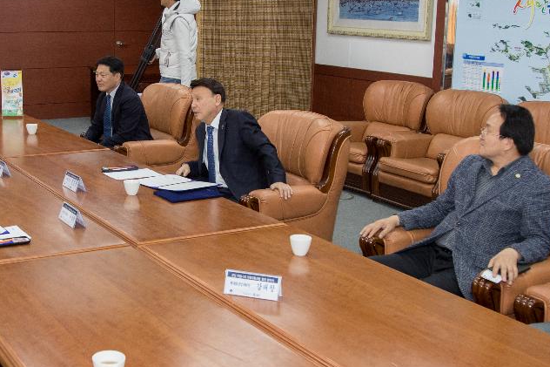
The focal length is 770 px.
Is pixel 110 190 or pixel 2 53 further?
pixel 2 53

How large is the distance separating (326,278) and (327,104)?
6.33 m

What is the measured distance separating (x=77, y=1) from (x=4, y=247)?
8.35 meters

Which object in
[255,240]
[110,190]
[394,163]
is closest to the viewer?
[255,240]

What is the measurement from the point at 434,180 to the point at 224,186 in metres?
2.31

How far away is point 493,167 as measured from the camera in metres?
3.56

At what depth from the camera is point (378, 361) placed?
2.07 meters

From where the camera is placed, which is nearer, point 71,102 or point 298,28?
point 298,28

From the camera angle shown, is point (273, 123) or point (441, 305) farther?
point (273, 123)

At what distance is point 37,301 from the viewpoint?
234 centimetres

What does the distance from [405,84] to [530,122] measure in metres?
3.79

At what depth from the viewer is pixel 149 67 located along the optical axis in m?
10.9

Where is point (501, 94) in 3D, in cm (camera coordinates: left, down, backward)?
(-192, -76, -690)

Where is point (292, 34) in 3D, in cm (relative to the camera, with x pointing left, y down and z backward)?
(-19, -168, -880)

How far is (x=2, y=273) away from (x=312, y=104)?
6.80 metres

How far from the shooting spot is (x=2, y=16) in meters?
10.0

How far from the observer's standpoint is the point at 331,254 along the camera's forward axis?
2.96 meters

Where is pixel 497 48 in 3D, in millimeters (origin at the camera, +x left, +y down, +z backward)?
(-1885, -1158, -6893)

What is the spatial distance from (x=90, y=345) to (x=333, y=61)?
6.99 metres

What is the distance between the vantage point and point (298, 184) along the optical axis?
4515 millimetres

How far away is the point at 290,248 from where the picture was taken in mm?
3036

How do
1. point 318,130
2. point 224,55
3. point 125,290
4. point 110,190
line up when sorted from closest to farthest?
point 125,290, point 110,190, point 318,130, point 224,55

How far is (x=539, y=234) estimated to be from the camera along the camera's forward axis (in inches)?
133
